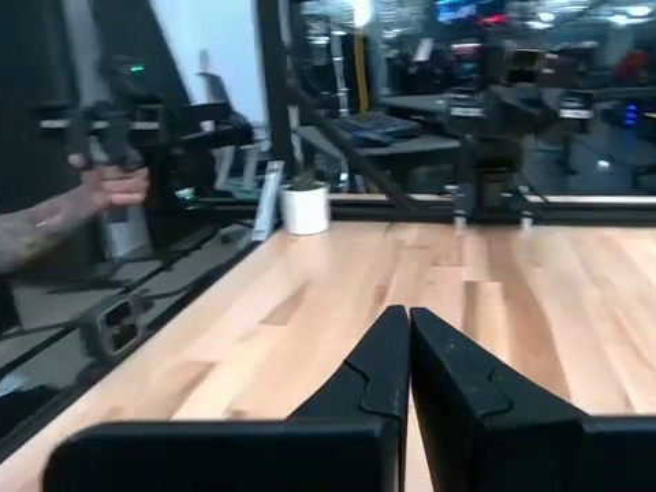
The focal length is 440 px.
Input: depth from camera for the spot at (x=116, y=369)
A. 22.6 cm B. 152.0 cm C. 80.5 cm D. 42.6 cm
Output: D
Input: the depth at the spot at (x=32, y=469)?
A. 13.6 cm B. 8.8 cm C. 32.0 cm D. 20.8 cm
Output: C
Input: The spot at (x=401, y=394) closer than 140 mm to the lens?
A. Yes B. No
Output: A
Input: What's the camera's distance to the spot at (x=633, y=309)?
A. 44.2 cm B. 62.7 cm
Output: A
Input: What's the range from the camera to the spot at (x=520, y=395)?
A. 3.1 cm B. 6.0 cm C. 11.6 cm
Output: B
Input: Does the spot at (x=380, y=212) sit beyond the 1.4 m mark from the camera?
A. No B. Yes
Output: A
